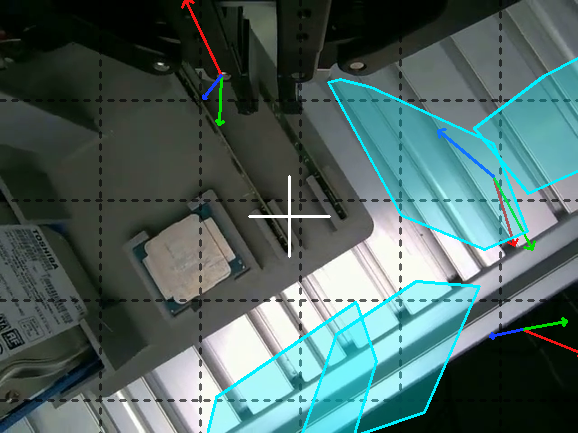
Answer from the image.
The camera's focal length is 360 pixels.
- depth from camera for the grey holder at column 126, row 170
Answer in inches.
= 8.7
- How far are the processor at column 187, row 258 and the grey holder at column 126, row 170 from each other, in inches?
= 2.7
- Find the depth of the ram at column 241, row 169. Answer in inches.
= 8.4
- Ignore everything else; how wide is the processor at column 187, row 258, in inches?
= 2.0
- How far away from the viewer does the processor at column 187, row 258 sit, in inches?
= 8.1
